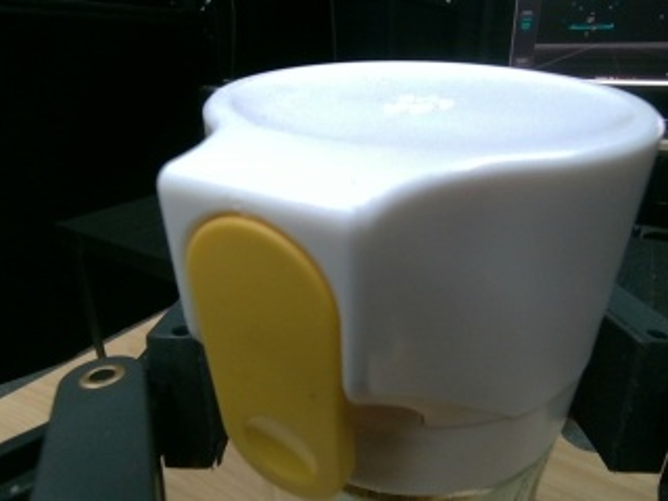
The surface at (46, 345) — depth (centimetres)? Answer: approx. 119 centimetres
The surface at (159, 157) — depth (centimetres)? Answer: approx. 136 centimetres
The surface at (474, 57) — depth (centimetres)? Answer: approx. 225 centimetres
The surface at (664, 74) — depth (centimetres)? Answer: approx. 167 centimetres
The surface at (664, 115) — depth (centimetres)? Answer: approx. 172 centimetres
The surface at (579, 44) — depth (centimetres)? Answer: approx. 178 centimetres
